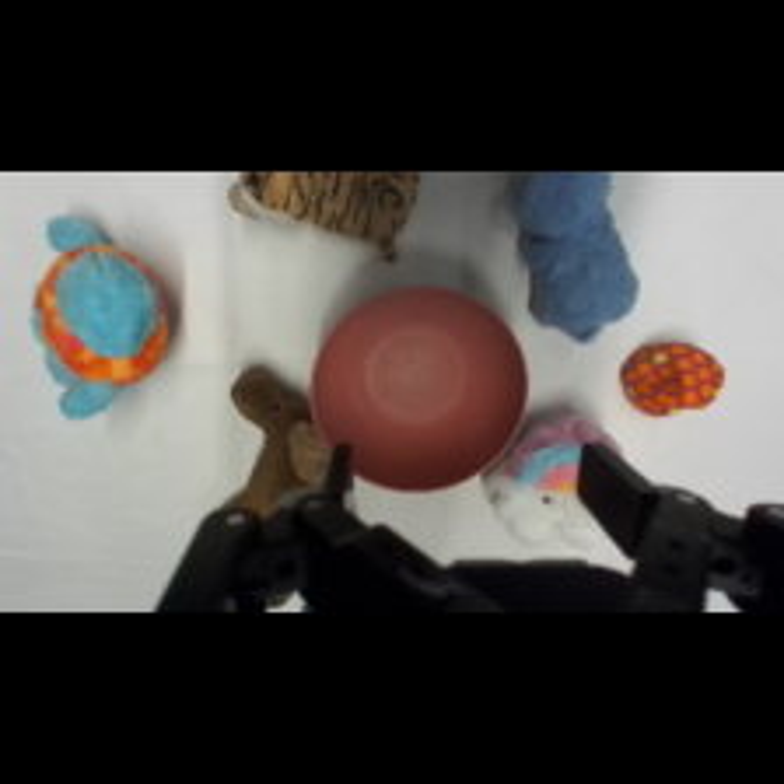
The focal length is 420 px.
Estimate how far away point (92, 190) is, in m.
0.348
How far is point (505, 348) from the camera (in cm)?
34.4
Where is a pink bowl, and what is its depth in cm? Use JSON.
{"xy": [428, 386], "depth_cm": 39.8}
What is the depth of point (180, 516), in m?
0.449
